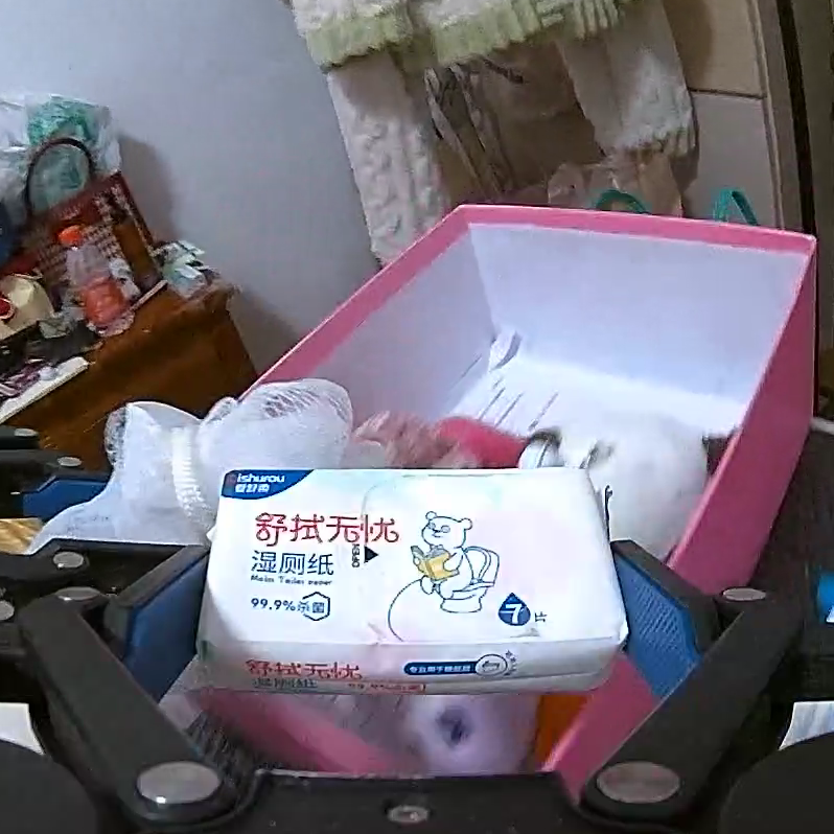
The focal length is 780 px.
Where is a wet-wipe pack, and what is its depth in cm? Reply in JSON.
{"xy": [409, 579], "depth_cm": 13.1}
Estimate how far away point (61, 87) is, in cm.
120.3
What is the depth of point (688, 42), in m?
1.098
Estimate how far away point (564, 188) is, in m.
1.181
